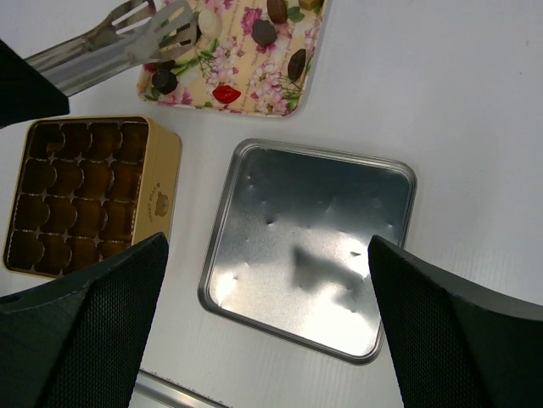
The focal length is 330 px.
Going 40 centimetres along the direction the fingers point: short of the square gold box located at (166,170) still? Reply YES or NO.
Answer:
NO
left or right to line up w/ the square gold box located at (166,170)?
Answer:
left
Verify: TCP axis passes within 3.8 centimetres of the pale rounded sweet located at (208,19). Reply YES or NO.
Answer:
NO
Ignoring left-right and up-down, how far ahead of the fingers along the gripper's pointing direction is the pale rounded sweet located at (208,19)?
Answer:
13 inches
